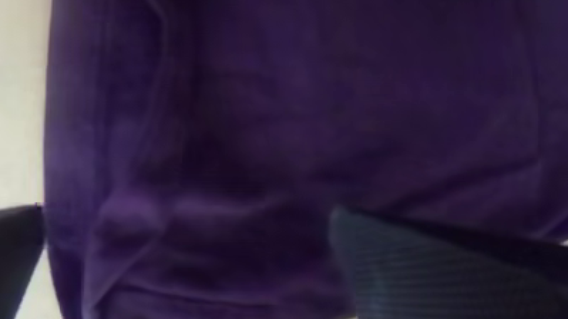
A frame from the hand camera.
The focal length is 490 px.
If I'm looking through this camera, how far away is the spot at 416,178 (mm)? about 194 mm
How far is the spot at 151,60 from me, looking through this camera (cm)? about 13.4 cm
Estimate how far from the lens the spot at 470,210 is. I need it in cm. about 20.9 cm
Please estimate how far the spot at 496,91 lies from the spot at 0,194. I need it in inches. about 7.8 in
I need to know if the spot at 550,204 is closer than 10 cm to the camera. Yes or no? no
